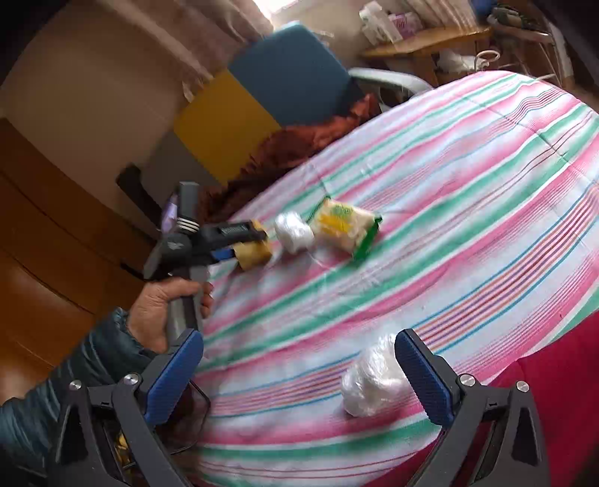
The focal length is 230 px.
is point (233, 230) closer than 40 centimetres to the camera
Yes.
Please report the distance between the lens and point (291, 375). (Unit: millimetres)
Estimated at 217 millimetres.
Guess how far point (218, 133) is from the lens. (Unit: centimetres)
Approximately 82.8 centimetres.
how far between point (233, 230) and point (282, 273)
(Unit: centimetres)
I get 8.7 centimetres.
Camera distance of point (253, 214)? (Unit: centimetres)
Approximately 45.9 centimetres.
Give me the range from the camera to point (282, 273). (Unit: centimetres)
Looks like 31.2 centimetres.
